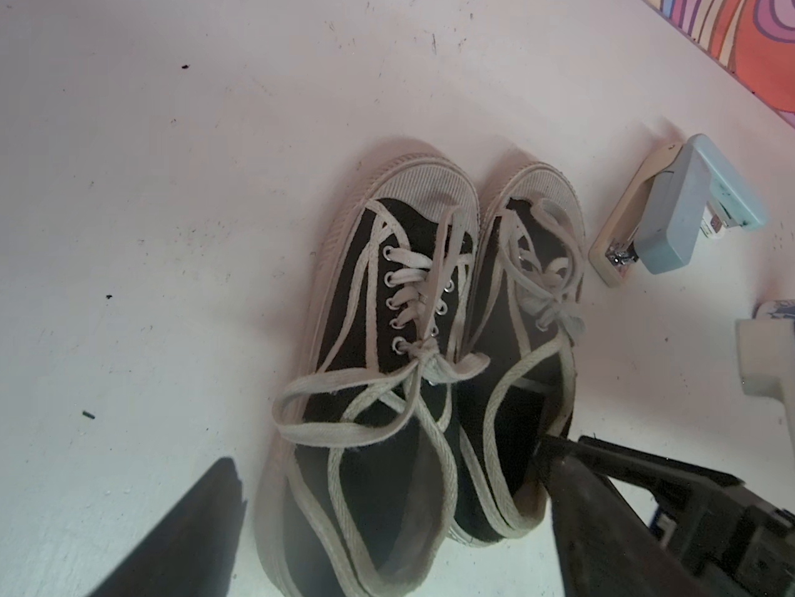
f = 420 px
Would you say the shoe at (524, 322) is less than 21 centimeters from the gripper's fingertips?
=> yep
